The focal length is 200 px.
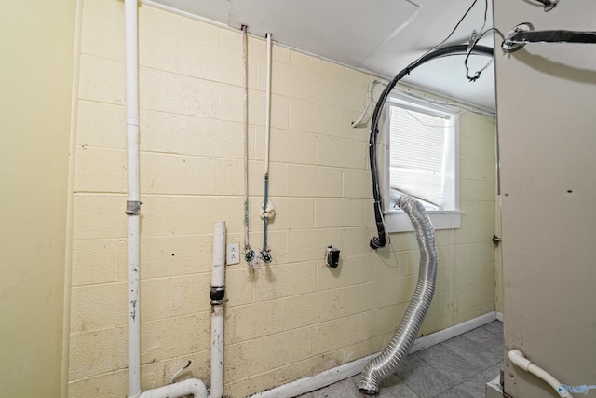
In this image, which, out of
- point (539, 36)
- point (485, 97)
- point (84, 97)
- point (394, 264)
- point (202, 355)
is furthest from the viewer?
point (485, 97)

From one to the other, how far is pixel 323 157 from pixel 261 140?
479 millimetres

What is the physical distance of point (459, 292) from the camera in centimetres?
212

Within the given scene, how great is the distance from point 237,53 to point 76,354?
1.85m

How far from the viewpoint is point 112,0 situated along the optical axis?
1038mm

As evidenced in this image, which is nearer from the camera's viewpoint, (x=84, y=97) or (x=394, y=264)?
(x=84, y=97)

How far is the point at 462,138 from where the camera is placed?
2.19 metres

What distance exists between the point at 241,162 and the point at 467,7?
1552 millimetres

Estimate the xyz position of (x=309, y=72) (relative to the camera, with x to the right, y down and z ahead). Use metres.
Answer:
(0.09, -0.93, 1.47)

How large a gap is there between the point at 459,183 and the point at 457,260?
2.71 feet

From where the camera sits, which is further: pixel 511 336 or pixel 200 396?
pixel 200 396

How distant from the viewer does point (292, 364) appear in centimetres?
138

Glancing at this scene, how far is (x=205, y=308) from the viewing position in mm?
1195

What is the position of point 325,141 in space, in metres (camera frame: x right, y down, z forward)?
(0.21, -0.44, 1.52)

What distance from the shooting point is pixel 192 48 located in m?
1.18

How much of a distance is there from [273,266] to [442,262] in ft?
5.87

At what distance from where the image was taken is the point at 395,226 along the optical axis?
1746 millimetres

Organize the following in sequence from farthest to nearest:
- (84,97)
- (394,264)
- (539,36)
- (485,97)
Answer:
(485,97)
(394,264)
(84,97)
(539,36)

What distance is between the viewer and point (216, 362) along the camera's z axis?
1166 millimetres

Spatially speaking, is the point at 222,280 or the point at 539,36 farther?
the point at 222,280

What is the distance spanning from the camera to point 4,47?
2.20 ft

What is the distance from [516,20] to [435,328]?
233 centimetres

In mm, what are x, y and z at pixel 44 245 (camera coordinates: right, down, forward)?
(-1056, 194, 834)
